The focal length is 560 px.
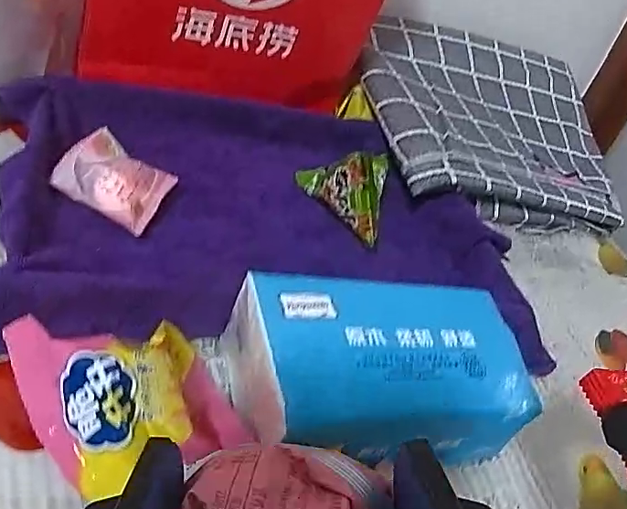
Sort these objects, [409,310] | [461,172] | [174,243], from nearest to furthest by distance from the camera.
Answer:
[409,310] → [174,243] → [461,172]

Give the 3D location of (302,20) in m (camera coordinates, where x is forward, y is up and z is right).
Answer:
(0.410, 0.182, -0.007)

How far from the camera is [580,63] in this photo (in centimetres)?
70.8

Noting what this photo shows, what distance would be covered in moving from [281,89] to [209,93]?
0.059 metres

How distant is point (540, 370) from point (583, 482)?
0.090 m

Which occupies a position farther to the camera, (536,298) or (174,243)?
(536,298)

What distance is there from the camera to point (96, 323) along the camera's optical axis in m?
0.264

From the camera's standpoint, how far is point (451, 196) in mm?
454

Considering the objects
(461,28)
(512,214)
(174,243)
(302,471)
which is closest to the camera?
(302,471)

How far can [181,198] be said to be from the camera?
375 mm

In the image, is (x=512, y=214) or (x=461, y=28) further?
(x=461, y=28)

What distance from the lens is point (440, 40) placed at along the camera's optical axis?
57.4cm

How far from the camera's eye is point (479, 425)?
268 millimetres

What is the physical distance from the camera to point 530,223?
534 millimetres

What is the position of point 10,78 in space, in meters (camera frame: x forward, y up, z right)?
(0.352, 0.133, -0.217)

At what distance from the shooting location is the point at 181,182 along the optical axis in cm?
38.8

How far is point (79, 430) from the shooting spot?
192mm

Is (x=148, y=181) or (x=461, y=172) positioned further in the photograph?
(x=461, y=172)

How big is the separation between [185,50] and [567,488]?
412 millimetres

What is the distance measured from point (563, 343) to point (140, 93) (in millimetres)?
389

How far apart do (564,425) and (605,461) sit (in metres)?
0.044

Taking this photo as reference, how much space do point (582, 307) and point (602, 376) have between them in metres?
0.316

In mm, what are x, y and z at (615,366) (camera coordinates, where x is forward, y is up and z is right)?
(431, -92, 264)
